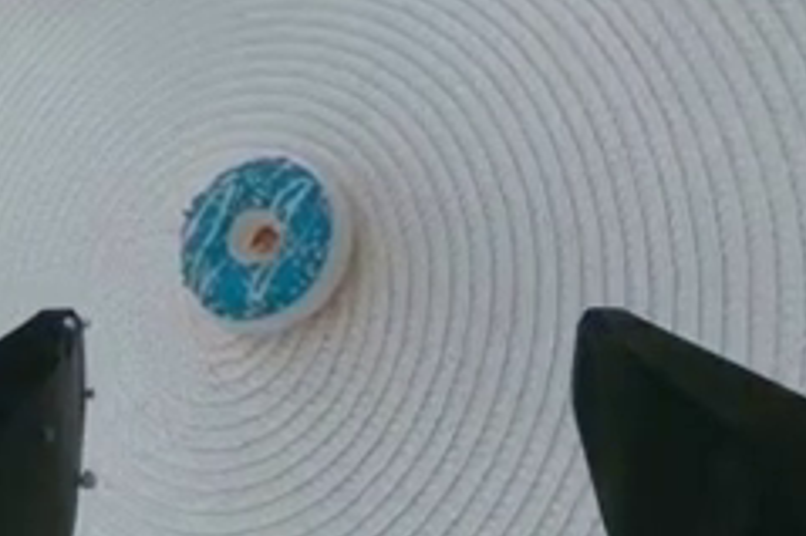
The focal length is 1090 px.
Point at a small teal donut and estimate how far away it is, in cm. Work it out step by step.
Pixel: (264, 237)
Edges: (203, 307), (324, 186)
Apparent size = √((324 - 203)² + (307 - 186)²) = 171 px
True size ≈ 4.7 cm
Distance from the camera = focal length × true size / apparent size = 1090 × 4.7 / 171 = 30.0 cm
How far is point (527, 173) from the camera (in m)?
0.283
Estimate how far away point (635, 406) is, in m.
0.096
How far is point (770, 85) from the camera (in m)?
0.257
